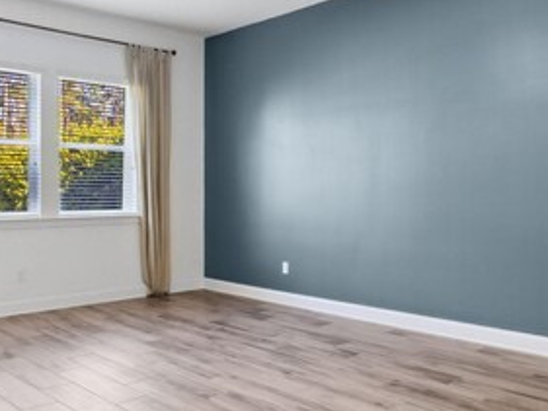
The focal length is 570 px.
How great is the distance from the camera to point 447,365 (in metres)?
3.74

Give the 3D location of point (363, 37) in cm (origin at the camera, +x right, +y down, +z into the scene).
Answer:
(79, -148, 505)

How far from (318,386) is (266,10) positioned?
376 cm

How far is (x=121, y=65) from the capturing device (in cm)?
592

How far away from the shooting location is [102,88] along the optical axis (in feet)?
19.2

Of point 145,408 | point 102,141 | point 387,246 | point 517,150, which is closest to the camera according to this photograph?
point 145,408

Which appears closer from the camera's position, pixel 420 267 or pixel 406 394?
pixel 406 394

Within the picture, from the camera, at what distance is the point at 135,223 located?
604cm

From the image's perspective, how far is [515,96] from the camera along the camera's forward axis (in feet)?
13.5

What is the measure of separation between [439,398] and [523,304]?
1.32 meters

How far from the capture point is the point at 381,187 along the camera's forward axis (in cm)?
493

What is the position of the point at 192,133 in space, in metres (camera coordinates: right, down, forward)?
(-0.94, -0.83, 6.55)

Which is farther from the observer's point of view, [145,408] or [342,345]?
[342,345]

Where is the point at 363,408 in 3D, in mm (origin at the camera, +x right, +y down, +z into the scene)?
(469, 1064, 2986)

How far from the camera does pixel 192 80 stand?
6.55m

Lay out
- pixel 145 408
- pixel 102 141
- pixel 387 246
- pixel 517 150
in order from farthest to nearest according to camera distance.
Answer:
pixel 102 141 → pixel 387 246 → pixel 517 150 → pixel 145 408

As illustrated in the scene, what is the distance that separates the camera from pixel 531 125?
4034 millimetres

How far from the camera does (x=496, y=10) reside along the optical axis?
13.8ft

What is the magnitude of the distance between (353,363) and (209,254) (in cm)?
314

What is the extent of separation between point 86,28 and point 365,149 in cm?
300

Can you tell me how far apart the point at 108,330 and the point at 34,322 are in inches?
30.1

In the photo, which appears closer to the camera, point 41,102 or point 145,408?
point 145,408

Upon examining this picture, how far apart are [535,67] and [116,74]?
3945mm
